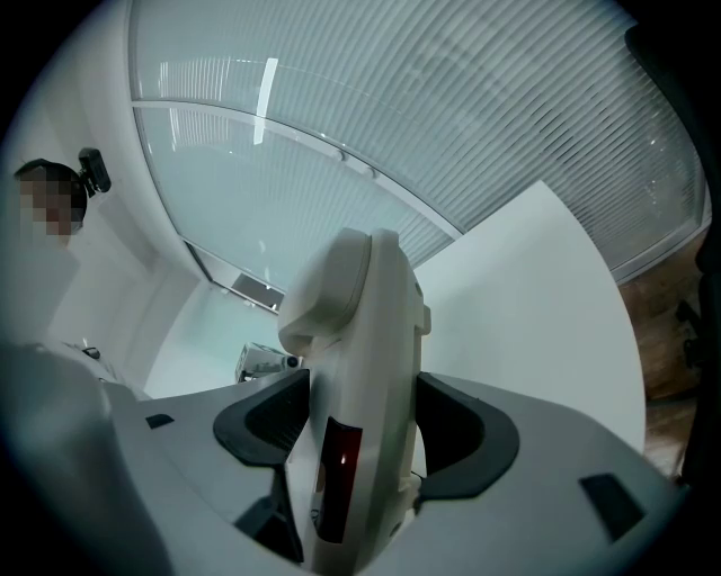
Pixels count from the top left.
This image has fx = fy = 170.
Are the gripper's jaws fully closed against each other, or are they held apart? The gripper's jaws are held apart, with an object between them.
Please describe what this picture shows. A wide-angle view shows a gripper with black fingertips around an off-white plastic device with a dark red glossy panel, with a white table, ribbed glass panels and a person with a pixelated face in the background.
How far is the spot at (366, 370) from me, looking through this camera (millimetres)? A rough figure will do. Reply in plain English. Looks like 67 mm.
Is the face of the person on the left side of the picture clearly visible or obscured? The person's face is obscured by pixelation.
